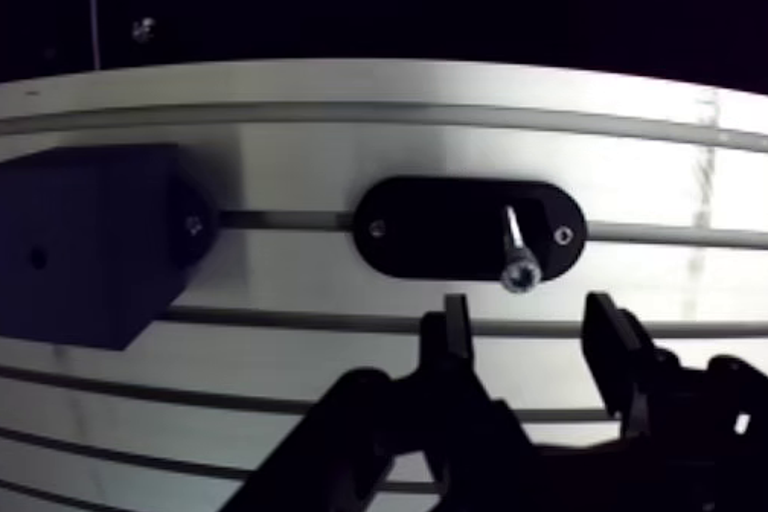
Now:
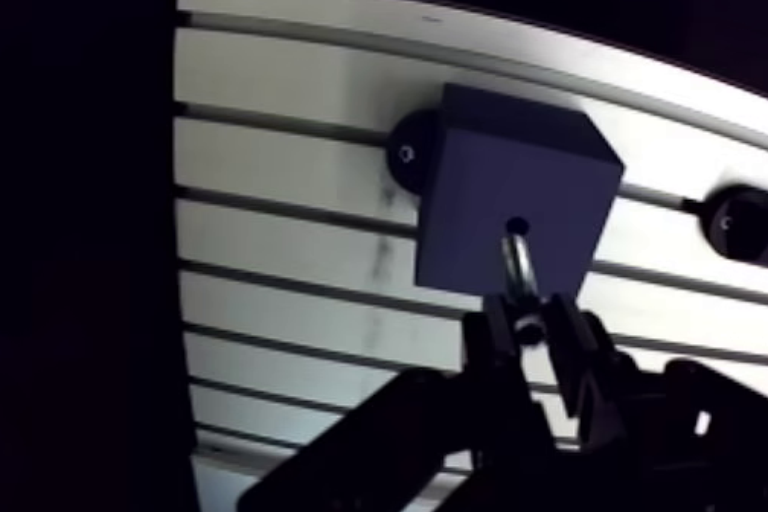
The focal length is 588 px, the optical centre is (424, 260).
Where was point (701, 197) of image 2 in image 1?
[345, 204]
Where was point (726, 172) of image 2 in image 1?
[376, 166]
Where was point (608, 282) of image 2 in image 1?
[277, 336]
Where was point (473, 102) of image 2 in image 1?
[42, 151]
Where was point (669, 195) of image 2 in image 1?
[314, 214]
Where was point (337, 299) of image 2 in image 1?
[42, 383]
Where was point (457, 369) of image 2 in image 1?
[167, 456]
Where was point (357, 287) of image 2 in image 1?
[48, 369]
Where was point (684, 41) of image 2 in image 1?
[266, 28]
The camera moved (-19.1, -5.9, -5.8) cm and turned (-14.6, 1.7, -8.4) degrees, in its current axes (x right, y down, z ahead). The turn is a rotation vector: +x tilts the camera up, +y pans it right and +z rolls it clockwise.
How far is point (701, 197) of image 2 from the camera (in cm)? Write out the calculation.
In image 1: (345, 204)
Lens distortion: too large to triangulate
Estimated depth ≈ 30.6 cm
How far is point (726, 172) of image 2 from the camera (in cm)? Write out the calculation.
In image 1: (376, 166)
Lens distortion: too large to triangulate
Estimated depth ≈ 29.7 cm
